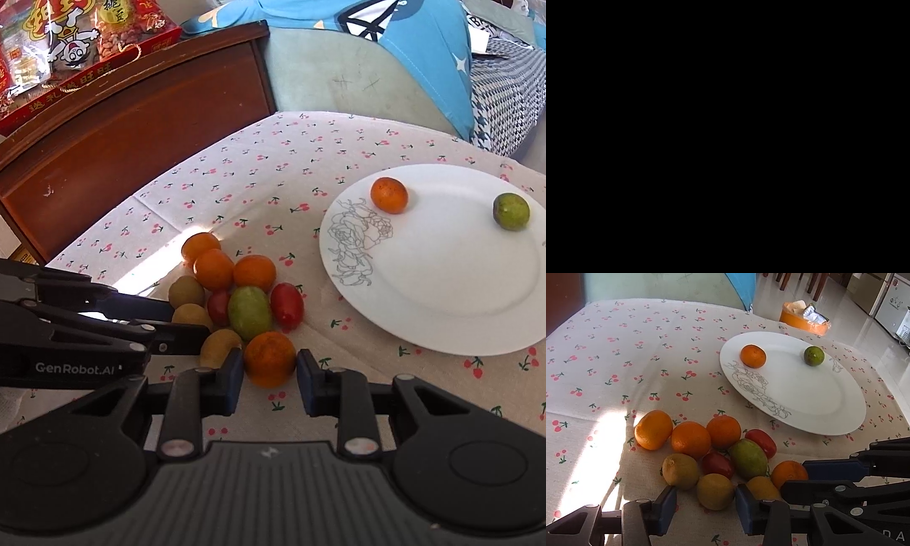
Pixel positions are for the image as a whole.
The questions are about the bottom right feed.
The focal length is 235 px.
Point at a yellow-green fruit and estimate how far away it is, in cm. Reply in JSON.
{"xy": [715, 491], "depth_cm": 15.4}
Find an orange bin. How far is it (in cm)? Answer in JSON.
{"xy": [804, 316], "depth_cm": 72.1}
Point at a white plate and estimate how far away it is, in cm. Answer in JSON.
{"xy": [817, 405], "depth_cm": 25.8}
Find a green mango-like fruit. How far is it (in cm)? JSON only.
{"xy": [748, 458], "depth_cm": 17.6}
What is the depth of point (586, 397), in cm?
21.4
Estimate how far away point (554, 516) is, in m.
0.140
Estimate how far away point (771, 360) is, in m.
0.303
